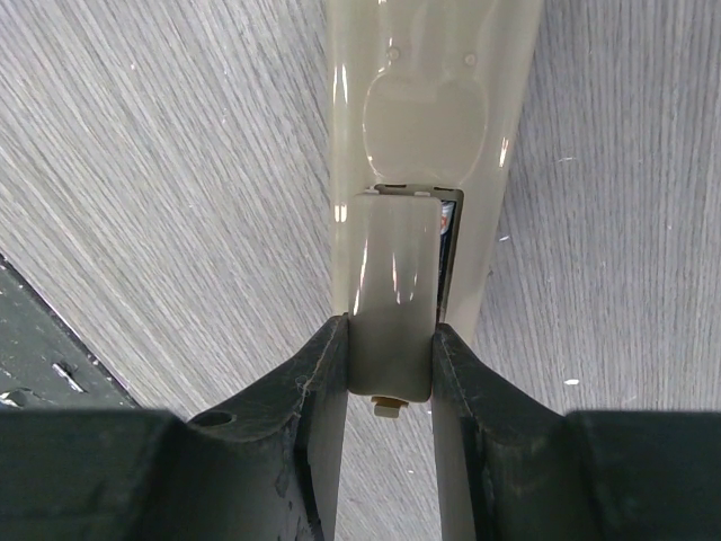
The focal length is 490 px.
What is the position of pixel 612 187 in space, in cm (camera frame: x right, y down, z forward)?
(7.8, -2.6, 14.5)

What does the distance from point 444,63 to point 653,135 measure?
71mm

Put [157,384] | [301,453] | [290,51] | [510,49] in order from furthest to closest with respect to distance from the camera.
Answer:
[157,384] → [290,51] → [510,49] → [301,453]

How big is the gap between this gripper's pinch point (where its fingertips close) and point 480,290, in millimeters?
30

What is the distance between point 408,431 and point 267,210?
0.414ft

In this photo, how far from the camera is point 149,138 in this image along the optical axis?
0.492ft

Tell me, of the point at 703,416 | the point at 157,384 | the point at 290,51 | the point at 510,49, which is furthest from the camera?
the point at 157,384

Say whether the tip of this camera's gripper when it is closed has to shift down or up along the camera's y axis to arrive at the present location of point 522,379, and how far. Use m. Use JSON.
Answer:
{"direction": "down", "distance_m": 0.028}

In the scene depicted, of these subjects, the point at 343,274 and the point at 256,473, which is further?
the point at 343,274

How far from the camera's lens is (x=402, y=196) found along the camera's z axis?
0.125 metres

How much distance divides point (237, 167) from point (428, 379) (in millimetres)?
86

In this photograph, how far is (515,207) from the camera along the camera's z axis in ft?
0.500

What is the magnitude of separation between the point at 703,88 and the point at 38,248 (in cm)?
21.8

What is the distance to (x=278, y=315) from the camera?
189 mm

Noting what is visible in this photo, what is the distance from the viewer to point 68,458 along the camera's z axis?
3.3 cm

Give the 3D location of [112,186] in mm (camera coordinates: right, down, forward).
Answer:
(-79, -27, 161)

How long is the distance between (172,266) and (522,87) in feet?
0.428

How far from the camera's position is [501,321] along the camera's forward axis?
182 millimetres

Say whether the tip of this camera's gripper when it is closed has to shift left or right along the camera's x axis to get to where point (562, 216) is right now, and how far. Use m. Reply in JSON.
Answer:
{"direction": "right", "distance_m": 0.056}

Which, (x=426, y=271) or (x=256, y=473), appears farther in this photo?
(x=426, y=271)

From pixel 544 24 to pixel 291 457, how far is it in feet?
0.389

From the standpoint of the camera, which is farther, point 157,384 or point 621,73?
point 157,384

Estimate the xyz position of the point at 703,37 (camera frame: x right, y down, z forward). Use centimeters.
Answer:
(8.9, -6.0, 11.8)

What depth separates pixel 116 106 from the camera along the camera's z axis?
14.5cm

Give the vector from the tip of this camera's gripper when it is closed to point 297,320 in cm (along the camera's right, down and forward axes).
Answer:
(-3.3, 0.2, 4.0)

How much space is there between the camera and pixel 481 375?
95 millimetres

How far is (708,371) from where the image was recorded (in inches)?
7.42
